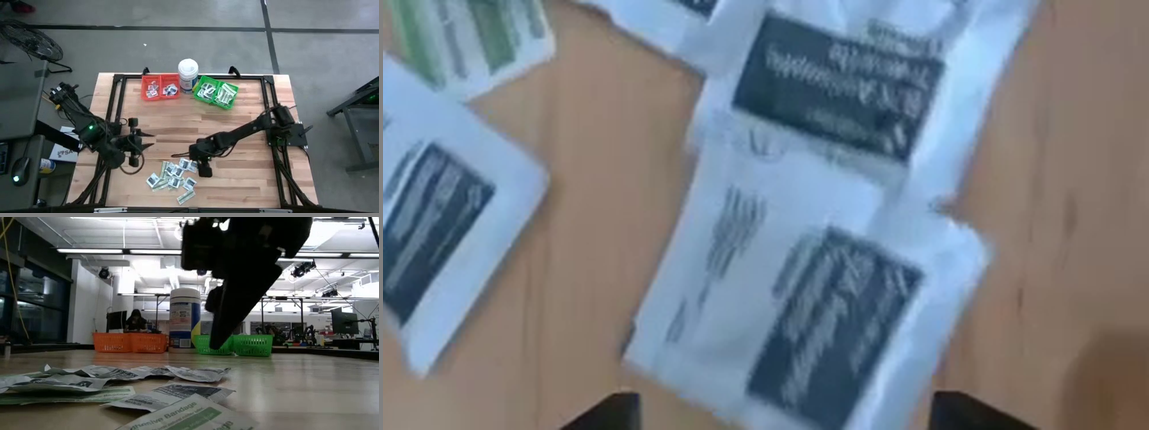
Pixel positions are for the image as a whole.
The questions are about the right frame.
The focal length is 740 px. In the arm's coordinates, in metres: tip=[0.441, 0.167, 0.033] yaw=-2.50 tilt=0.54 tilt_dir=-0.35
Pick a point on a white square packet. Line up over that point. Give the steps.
White square packet: at (809, 321)
Spot straight below the gripper: (833, 404)
Offset right in the picture ≈ -0.004 m
Offset up in the picture ≈ 0.015 m
Picture right, in the arm's axes = (cos(yaw), sin(yaw)) = (cos(-2.50), sin(-2.50)) = (-0.801, -0.598)
Picture up, in the arm's axes = (-sin(yaw), cos(yaw)) = (0.598, -0.801)
Move = offset right × picture right + offset up × picture up = -0.004 × (-0.801, -0.598) + 0.015 × (0.598, -0.801) = (0.012, -0.010) m
Goal = tip + move = (0.441, 0.167) + (0.012, -0.010) = (0.453, 0.157) m
Distance to move = √(0.012² + (-0.010)²) = 0.016 m
Lined up before the move (within 0.02 m)? 0.016 < 0.02, so yes
